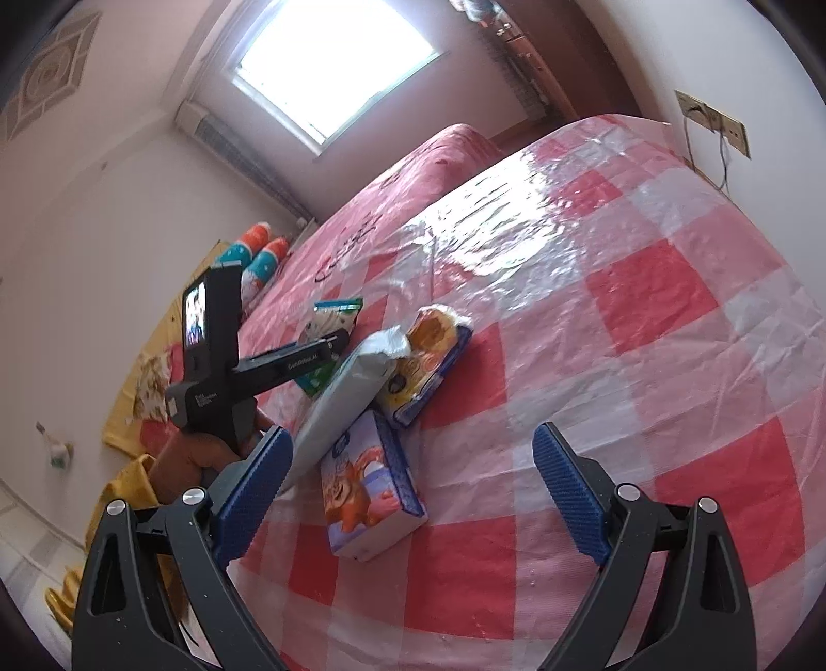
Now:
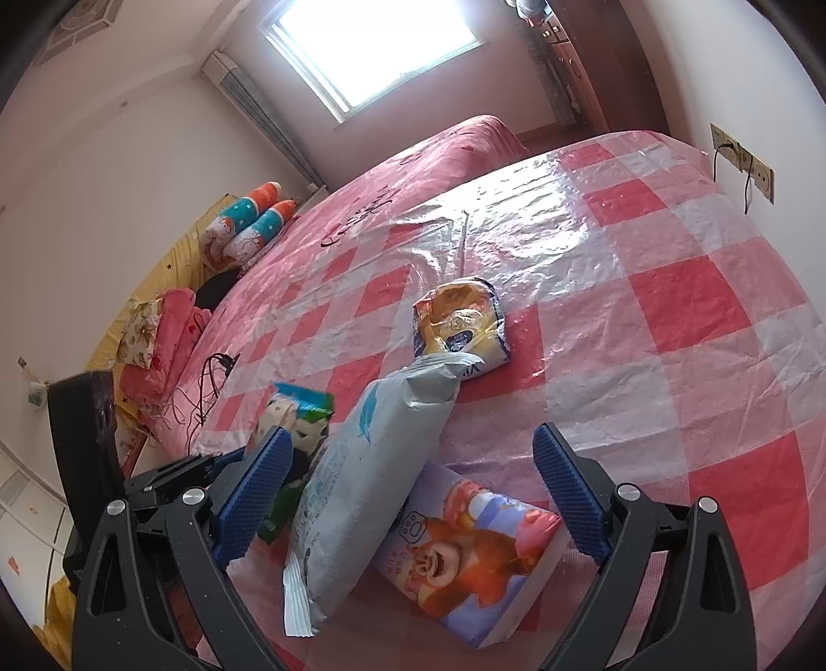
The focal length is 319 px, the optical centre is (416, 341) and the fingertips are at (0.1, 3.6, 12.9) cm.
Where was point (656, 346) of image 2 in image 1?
[615, 348]
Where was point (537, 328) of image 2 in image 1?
[498, 347]
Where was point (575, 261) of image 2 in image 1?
[533, 271]
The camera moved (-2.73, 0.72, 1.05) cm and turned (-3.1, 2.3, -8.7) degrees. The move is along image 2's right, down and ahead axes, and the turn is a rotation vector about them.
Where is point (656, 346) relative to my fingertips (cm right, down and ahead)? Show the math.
Same point in image 1: (615, 348)
Lens distortion: too large to triangulate
Depth by eye ≈ 11.6 cm
Right of the camera ≈ 11.1 cm
Down from the camera ≈ 0.2 cm
From the fingertips = (right, down, depth) − fingertips = (11.1, 0.2, 11.6) − (0.1, 3.6, 12.9) = (11.0, -3.4, -1.3) cm
Between the fingers? no
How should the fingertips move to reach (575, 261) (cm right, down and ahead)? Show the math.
Same point in image 1: (533, 271)
Lens distortion: too large to triangulate
Depth by eye ≈ 17.9 cm
Right of the camera ≈ 10.1 cm
Down from the camera ≈ -5.0 cm
From the fingertips = (right, down, depth) − fingertips = (10.1, -5.0, 17.9) − (0.1, 3.6, 12.9) = (10.0, -8.6, 5.0) cm
Between the fingers? no
